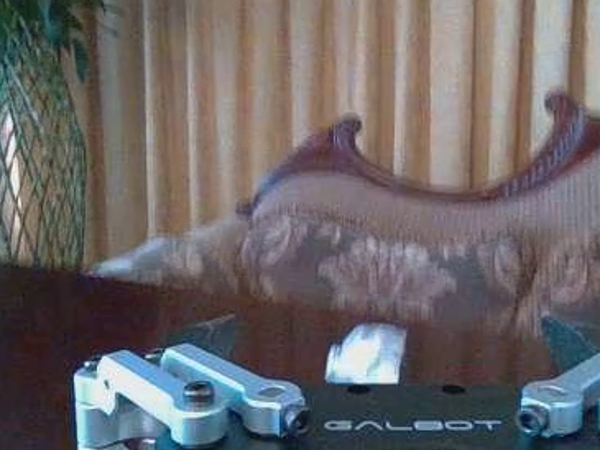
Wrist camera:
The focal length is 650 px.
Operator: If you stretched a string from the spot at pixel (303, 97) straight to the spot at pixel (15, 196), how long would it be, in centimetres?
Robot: 104.2
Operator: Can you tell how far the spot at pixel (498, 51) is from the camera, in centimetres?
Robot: 203.8
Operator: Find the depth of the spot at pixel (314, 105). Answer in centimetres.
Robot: 237.5
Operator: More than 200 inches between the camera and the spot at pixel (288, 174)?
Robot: No.
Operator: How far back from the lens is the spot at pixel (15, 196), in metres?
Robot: 2.240
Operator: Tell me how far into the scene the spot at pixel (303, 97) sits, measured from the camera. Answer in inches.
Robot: 93.9
